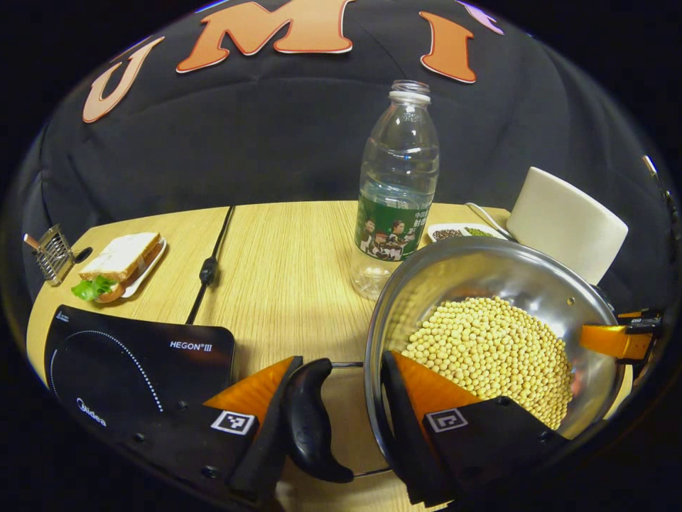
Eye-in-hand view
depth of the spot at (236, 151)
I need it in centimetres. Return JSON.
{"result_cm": 33.0}
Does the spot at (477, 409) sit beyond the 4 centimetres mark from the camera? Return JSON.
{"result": true}
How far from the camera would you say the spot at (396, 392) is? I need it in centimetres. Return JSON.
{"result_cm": 8.7}
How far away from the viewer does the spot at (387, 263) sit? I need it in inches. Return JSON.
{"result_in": 7.8}
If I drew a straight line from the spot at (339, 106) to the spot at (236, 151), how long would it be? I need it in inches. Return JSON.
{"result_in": 7.8}
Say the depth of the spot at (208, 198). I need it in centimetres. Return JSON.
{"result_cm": 38.6}
